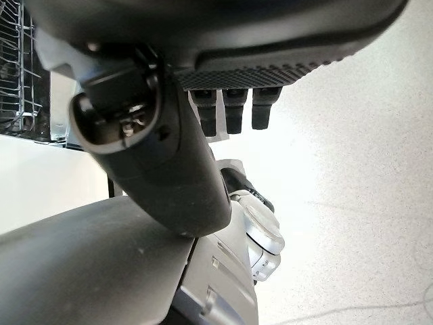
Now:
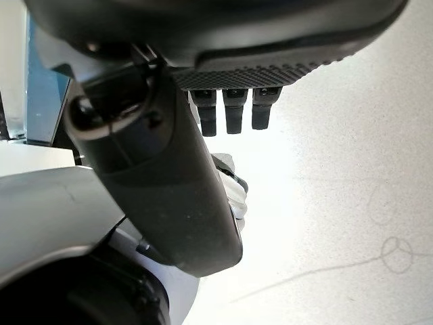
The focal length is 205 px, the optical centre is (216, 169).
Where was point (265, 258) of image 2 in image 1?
[286, 288]
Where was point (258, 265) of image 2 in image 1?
[278, 294]
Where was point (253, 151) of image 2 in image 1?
[282, 172]
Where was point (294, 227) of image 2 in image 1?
[321, 259]
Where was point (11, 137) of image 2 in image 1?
[52, 140]
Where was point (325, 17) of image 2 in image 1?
on the gripper
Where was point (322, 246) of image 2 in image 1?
[351, 284]
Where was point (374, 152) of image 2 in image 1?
[418, 187]
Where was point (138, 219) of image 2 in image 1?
on the gripper
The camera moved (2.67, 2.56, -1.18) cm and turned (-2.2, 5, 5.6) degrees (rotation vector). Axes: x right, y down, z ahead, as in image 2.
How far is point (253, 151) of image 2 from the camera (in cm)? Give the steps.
Match in image 1: (282, 172)
Lens distortion: small
Without the rotation = (282, 172) rotated by (2.2, -5, -5.6) degrees = (262, 159)
Shift in x = 262 - 253 = 9 px, too small to triangulate
Depth ≈ 62.6 cm
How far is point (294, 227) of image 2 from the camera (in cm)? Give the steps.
Match in image 1: (321, 259)
Lens distortion: small
Without the rotation = (321, 259) rotated by (2.2, -5, -5.6) degrees = (305, 237)
Shift in x = 305 - 294 = 11 px
Pixels from centre = 305 - 216 = 89 px
Depth = (focal length * move right - pixels from centre * move ahead) / shift = (205 * 2.67 - 89 * (-1.18)) / 11 = (547.35 - (-105.02)) / 11 = 652.37 / 11 = 59.3 cm
